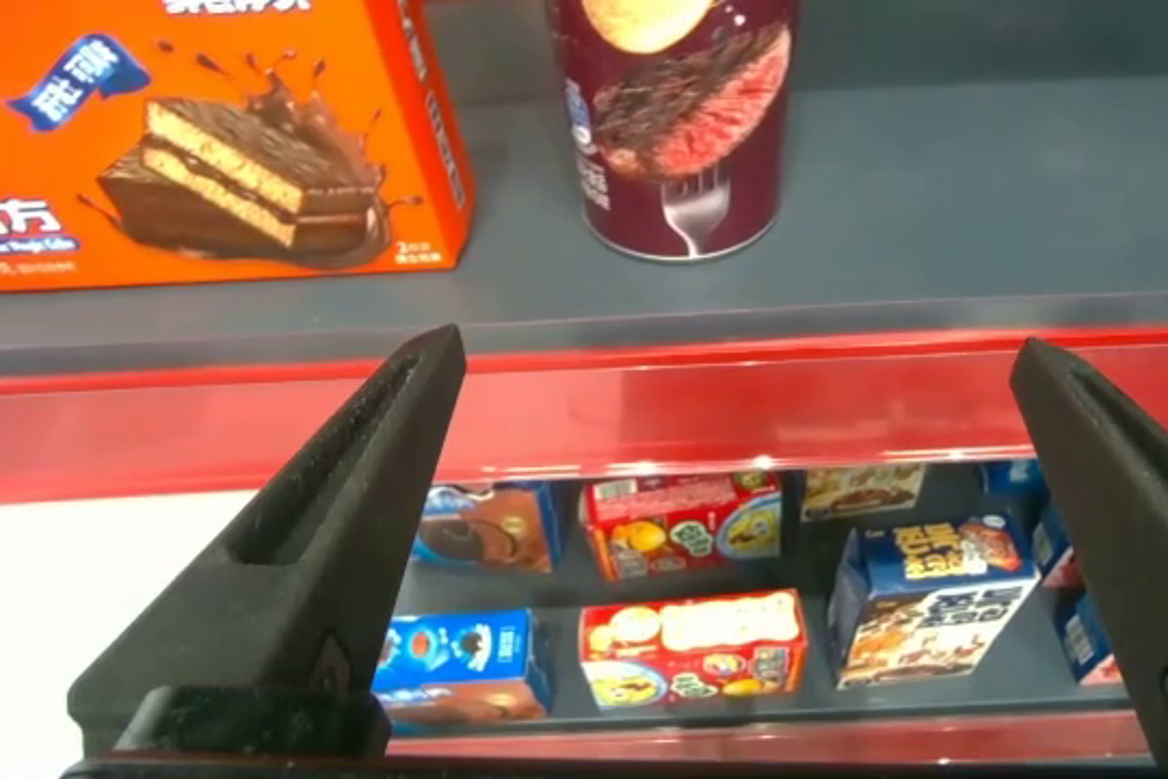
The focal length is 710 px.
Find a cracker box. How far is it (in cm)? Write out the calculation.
Location: (704, 648)
Edge pixels: (583, 659), (805, 639)
Apparent size = √((805 − 583)² + (659 − 639)²) = 223 px
Real size ≈ 14.7 cm
Depth = focal length × real size / apparent size = 710 × 14.7 / 223 = 46.8 cm
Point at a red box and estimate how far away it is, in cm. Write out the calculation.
Location: (669, 522)
Edge pixels: (586, 533), (779, 509)
Apparent size = √((779 − 586)² + (533 − 509)²) = 194 px
Real size ≈ 15.0 cm
Depth = focal length × real size / apparent size = 710 × 15.0 / 194 = 54.9 cm
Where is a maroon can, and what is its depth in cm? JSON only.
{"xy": [673, 63], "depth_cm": 17.7}
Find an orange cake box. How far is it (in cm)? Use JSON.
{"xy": [228, 139], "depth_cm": 19.0}
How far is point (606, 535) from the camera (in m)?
0.542
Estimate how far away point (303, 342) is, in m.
0.210
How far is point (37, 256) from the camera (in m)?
0.214
